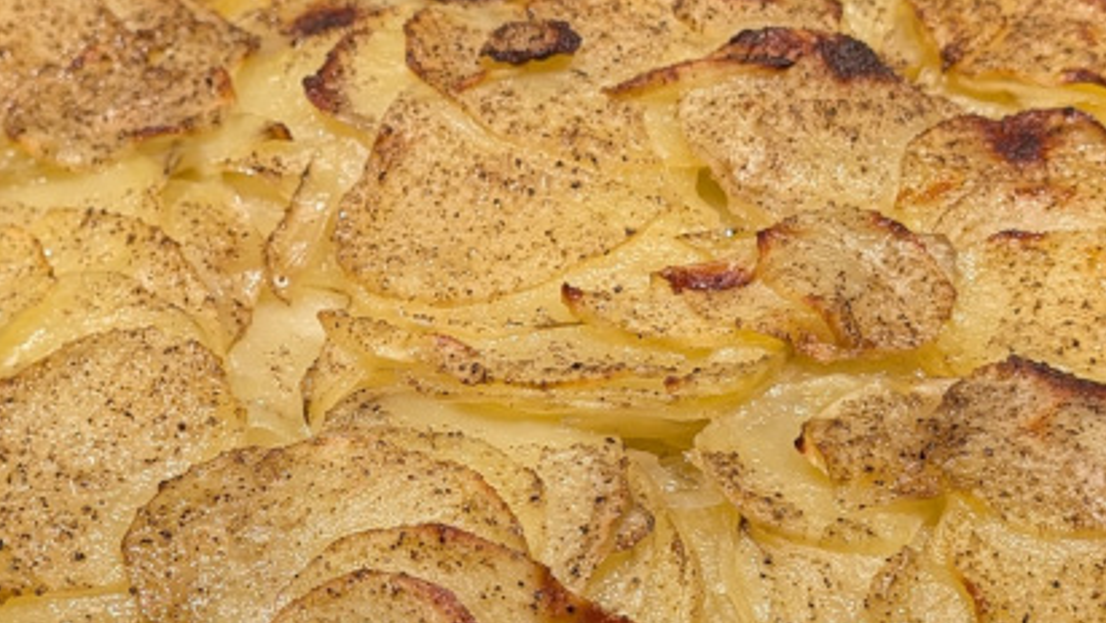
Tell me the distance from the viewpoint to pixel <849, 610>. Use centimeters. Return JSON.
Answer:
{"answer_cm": 26.2}
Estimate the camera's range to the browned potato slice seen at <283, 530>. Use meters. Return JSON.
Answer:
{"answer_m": 0.261}
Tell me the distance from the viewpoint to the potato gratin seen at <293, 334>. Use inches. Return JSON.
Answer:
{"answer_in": 11.7}
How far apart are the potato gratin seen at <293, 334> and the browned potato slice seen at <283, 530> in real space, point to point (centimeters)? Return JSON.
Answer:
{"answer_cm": 4.5}
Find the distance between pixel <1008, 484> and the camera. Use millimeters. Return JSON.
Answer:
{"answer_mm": 266}
